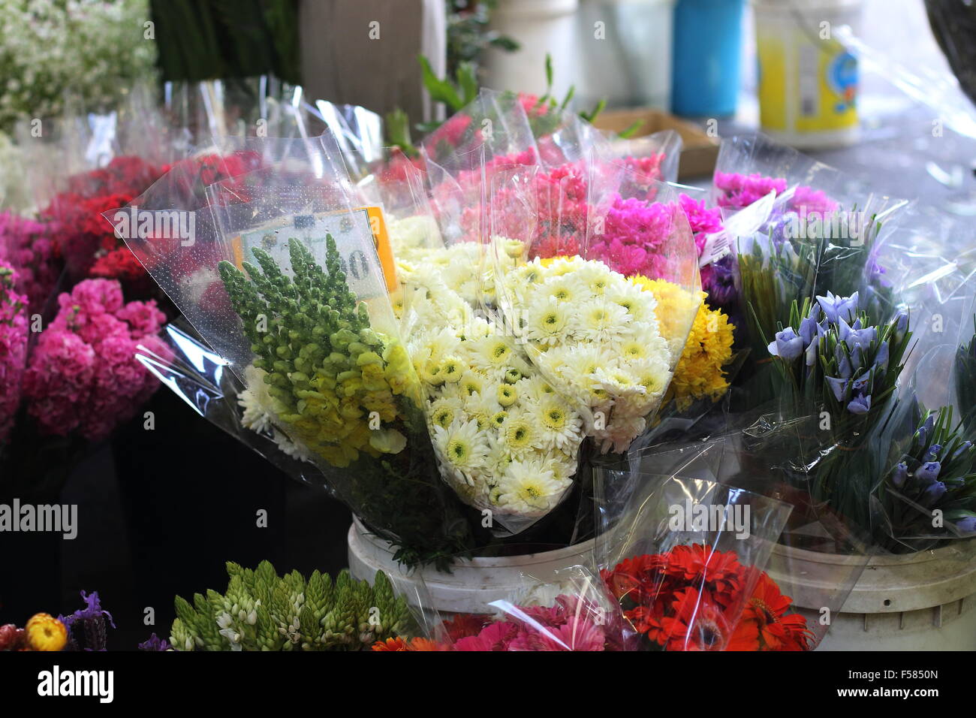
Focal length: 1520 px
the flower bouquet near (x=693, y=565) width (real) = 0.25 metres
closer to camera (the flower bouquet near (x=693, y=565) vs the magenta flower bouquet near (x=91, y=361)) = the flower bouquet
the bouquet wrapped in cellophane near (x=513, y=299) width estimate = 0.29 metres
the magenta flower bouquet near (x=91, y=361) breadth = 0.15 metres
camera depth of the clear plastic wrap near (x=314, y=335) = 1.46 metres
